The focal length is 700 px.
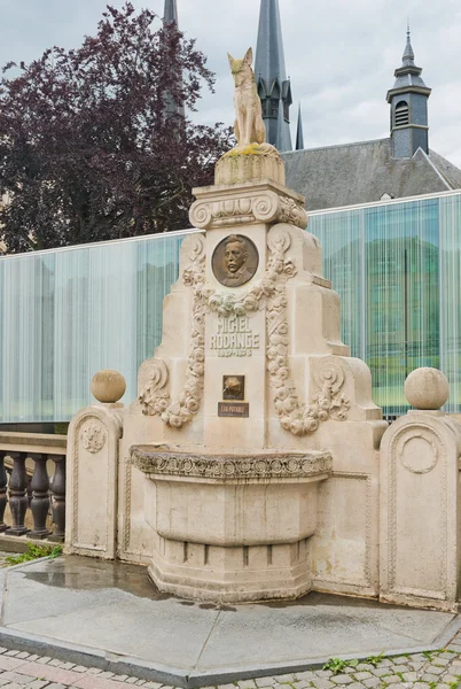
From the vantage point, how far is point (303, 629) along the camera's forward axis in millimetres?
4973

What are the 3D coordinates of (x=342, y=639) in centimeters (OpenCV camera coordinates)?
(76, 201, 479)

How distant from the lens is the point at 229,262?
6.61 m

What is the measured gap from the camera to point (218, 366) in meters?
6.65

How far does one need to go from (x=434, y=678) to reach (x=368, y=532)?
67.0 inches

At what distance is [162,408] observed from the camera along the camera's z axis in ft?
22.6

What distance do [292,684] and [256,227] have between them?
3928mm

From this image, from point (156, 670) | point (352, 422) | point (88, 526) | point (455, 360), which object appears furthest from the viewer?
point (455, 360)

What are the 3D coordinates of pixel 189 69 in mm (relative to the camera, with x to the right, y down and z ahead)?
(-1404, -9470, 24203)

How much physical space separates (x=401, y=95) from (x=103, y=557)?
1410 inches

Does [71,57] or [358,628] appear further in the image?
[71,57]

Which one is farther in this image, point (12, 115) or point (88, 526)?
point (12, 115)

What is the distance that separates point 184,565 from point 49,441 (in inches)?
93.2

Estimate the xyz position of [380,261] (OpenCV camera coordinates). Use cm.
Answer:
(258, -143, 1211)

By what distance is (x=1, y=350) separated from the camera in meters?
15.4

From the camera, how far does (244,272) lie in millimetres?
6594

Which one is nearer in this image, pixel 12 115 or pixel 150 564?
pixel 150 564

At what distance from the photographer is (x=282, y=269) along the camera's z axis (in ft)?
21.1

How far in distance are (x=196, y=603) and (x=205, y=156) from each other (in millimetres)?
19901

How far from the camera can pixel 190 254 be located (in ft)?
22.7

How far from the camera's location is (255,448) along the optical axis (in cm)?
640

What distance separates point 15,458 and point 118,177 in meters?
14.9

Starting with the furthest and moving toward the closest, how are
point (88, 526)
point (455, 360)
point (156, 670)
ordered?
point (455, 360)
point (88, 526)
point (156, 670)
